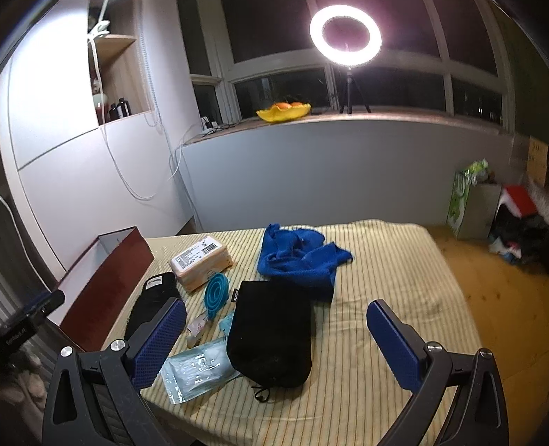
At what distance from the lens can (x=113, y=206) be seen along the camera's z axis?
527 mm

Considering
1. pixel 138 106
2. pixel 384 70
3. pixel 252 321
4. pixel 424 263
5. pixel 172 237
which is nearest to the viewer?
pixel 252 321

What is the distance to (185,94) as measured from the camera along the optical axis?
85.0 cm

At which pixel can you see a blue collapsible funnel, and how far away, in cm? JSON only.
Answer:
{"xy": [216, 292], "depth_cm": 32.4}

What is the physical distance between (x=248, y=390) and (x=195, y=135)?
1.046m

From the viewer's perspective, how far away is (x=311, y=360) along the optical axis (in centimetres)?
20.5

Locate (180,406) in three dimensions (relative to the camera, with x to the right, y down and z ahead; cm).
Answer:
(-11.9, 22.6, 17.4)

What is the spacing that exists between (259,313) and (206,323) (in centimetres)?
9.9

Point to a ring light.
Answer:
[343,31]

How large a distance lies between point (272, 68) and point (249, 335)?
147.2cm

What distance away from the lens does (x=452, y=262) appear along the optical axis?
54.5cm

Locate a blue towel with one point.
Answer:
(295,257)

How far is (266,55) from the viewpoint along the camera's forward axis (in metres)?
1.101

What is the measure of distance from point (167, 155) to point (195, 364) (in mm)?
799

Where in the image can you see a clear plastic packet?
[197,371]

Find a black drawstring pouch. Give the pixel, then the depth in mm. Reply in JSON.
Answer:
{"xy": [271, 333], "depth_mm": 225}

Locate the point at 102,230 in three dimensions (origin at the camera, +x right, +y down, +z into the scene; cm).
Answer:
(-50.2, 1.1, 48.1)

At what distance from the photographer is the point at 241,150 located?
756 millimetres

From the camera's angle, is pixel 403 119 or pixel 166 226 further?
pixel 166 226

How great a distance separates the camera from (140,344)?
0.203 ft

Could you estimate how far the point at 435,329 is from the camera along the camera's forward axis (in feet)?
0.658
